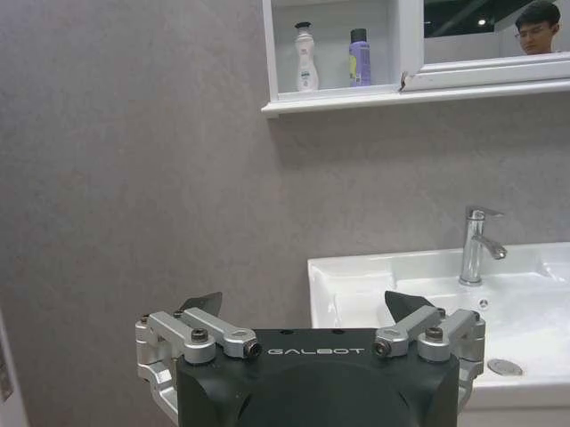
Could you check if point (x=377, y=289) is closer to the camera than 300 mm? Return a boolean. true
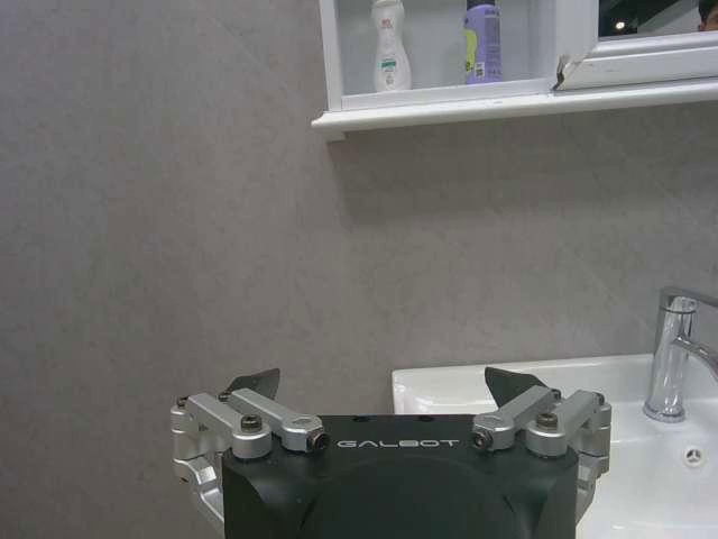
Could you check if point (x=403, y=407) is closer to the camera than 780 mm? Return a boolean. true
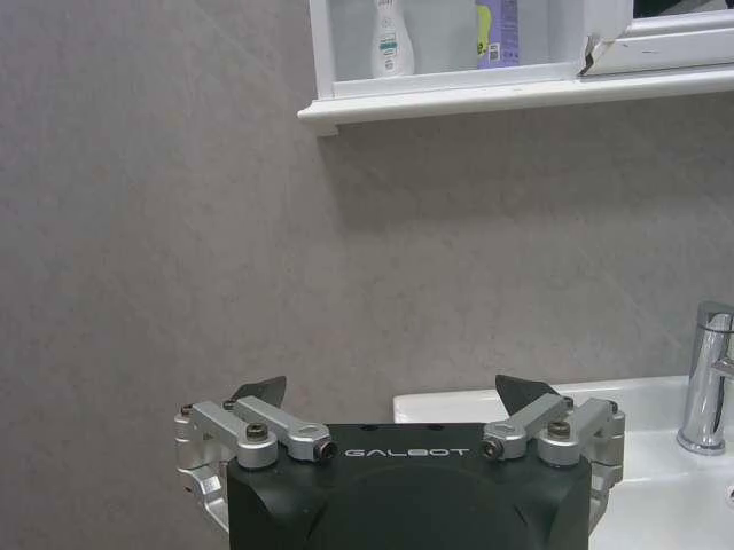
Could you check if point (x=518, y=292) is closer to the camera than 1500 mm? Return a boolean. true
